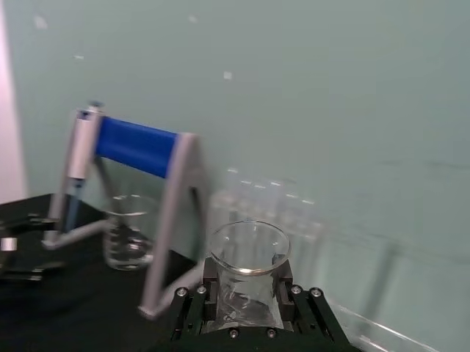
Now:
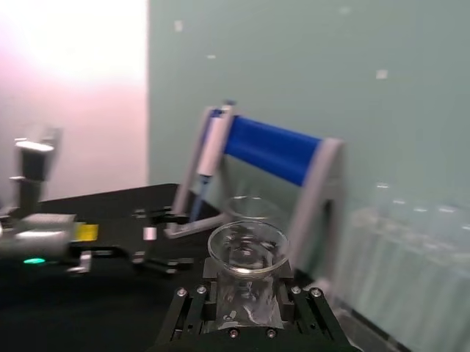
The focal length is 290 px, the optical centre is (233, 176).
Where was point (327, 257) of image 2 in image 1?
[204, 240]
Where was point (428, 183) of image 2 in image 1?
[269, 165]
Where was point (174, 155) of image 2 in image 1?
[53, 162]
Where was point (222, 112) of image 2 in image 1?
[88, 113]
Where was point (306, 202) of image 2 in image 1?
[170, 191]
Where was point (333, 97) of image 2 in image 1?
[194, 96]
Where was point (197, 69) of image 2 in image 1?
[66, 69]
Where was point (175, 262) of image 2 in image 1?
[42, 269]
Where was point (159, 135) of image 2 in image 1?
[34, 141]
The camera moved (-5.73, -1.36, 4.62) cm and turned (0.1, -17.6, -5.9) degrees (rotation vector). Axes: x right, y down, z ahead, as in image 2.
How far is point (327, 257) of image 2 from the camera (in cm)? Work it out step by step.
In image 1: (204, 240)
Lens distortion: small
Corrected for the turn = (204, 240) rotated by (-0.1, 17.6, 5.9) degrees = (287, 243)
Disparity in x = 287 − 327 = -40 px
Pixels from centre = 287 − 233 = 54 px
Depth = (focal length × move right − pixels from centre × move ahead) ÷ disparity = (290 × (-5.73) − 54 × 4.62) ÷ (-40) = (-1661.7 − 249.48) ÷ (-40) = -1911.18 ÷ (-40) = 47.8 cm
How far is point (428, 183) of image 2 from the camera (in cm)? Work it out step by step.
In image 1: (269, 165)
Lens distortion: small
Corrected for the turn = (269, 165) rotated by (-0.1, 17.6, 5.9) degrees = (367, 174)
Disparity in x = 367 − 428 = -61 px
Pixels from centre = 367 − 233 = 134 px
Depth = (focal length × move right − pixels from centre × move ahead) ÷ disparity = (290 × (-5.73) − 134 × 4.62) ÷ (-61) = (-1661.7 − 619.08) ÷ (-61) = -2280.78 ÷ (-61) = 37.4 cm
